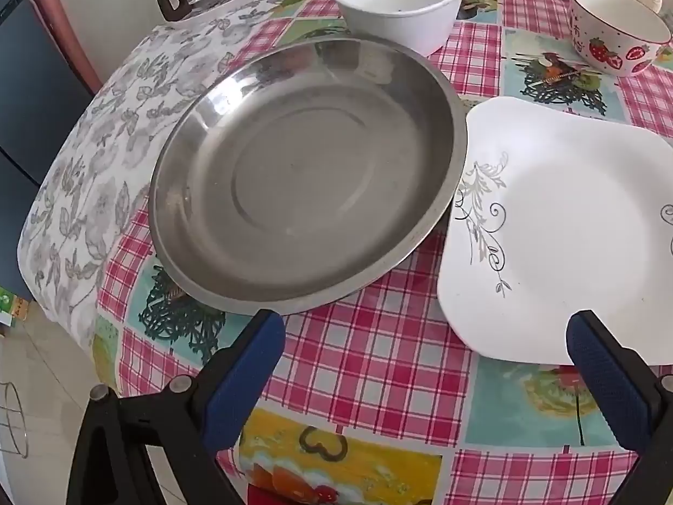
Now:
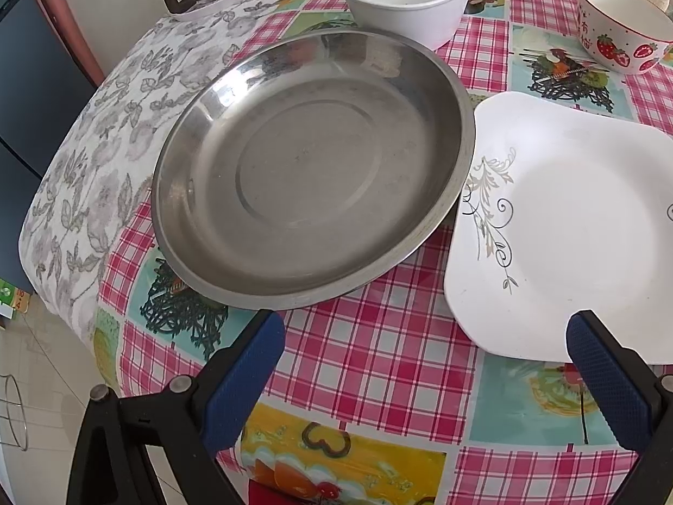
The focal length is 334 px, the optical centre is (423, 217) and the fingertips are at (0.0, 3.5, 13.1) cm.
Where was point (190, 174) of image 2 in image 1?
[187, 182]
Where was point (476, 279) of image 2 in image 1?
[469, 283]
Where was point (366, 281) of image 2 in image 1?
[360, 287]
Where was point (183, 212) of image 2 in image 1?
[180, 220]
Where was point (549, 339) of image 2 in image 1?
[543, 342]
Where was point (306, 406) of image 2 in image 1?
[303, 410]
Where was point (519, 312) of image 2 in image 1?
[512, 316]
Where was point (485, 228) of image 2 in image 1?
[478, 232]
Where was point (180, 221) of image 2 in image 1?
[177, 229]
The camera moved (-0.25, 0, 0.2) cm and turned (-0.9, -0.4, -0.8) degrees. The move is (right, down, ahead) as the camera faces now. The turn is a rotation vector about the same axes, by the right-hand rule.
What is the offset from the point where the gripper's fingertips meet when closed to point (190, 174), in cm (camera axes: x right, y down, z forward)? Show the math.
Match in image 1: (187, 182)
Lens distortion: too large to triangulate
Estimated depth ≈ 21.3 cm
Right of the camera ≈ -18.2 cm
Down from the camera ≈ -3.3 cm
Offset = (right, down, depth) - fingertips = (-18.2, -3.3, 21.3) - (0.0, 3.5, 13.1) = (-18.2, -6.8, 8.2) cm
Is that point where the fingertips would close? no
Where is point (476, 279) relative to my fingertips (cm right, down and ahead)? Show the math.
Match in image 1: (469, 283)
Lens distortion: small
Corrected for the turn = (469, 283) rotated by (0.9, 0.4, 0.8) degrees = (470, 278)
Disparity in x = 470 - 476 = -6 px, too small to triangulate
Estimated depth ≈ 16.3 cm
Right of the camera = (x - centre x) · depth / focal length = (476 - 423) · 16.3 / 334 = 2.6 cm
Down from the camera = (y - centre y) · depth / focal length = (279 - 217) · 16.3 / 334 = 3.0 cm
Offset = (right, down, depth) - fingertips = (2.6, 3.0, 16.3) - (0.0, 3.5, 13.1) = (2.6, -0.5, 3.2) cm
Is that point where the fingertips would close? no
